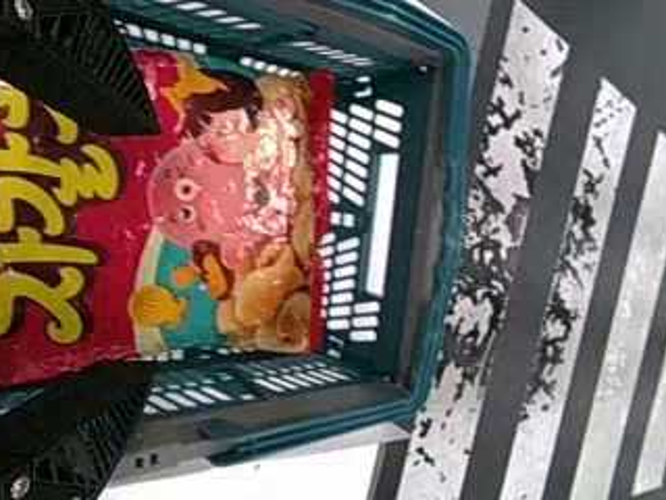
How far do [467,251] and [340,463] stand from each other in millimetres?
1377

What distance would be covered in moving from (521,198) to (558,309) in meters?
0.660

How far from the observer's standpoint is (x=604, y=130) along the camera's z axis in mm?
2183

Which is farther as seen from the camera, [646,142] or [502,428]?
[646,142]

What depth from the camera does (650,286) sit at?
9.185 feet

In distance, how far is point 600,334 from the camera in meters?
2.494

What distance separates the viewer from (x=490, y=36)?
1610 mm

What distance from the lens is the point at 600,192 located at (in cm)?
225.4

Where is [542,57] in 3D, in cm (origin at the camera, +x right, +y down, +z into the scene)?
(83.3, -77.0, 181.3)

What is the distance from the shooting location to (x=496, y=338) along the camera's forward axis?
1910mm

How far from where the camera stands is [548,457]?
2.352 metres

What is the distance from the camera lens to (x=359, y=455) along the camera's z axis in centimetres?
45.6

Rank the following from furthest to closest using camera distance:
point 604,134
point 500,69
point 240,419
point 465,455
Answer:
1. point 604,134
2. point 465,455
3. point 500,69
4. point 240,419

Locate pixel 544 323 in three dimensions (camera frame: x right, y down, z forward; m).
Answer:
(0.977, 0.343, 2.118)

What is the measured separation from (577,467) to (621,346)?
0.736 m

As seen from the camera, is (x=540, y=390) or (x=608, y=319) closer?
(x=540, y=390)

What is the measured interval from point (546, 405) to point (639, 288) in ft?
3.405
